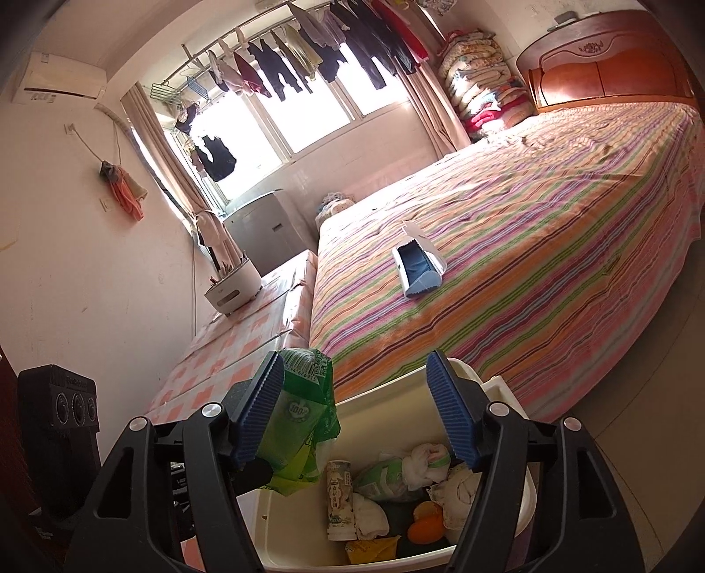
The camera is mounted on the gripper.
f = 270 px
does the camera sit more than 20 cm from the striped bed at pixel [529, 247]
yes

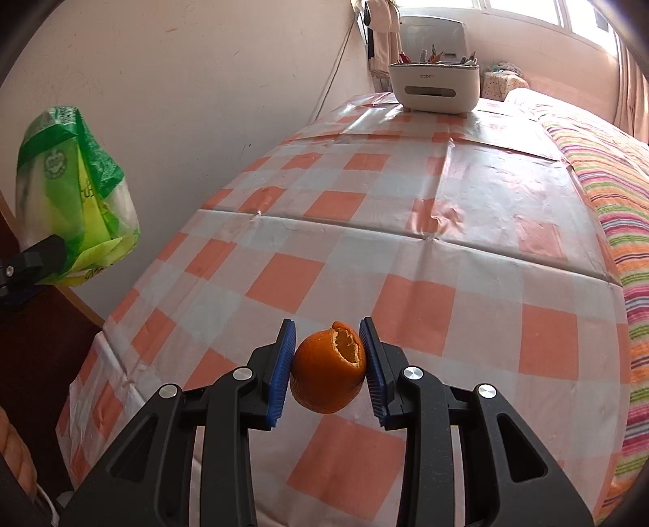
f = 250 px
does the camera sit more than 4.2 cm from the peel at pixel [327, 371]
yes

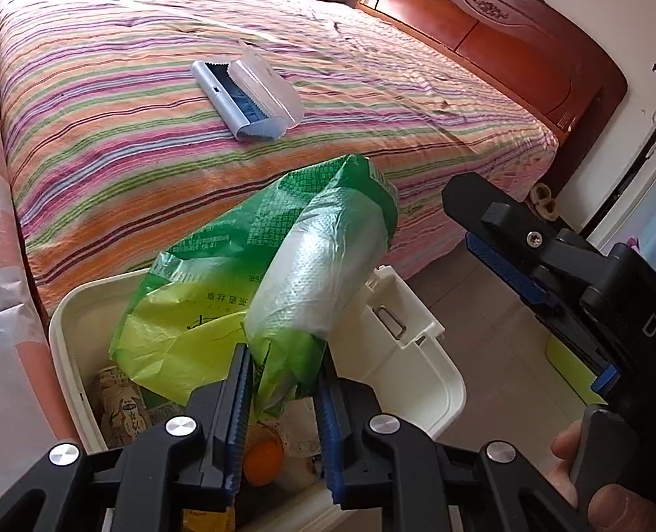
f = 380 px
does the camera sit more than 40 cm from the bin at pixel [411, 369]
no

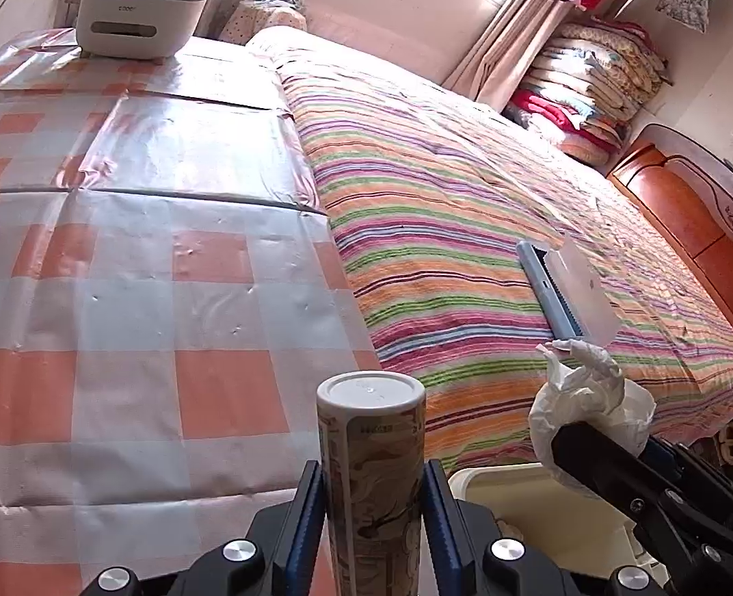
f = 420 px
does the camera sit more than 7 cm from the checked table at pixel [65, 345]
yes

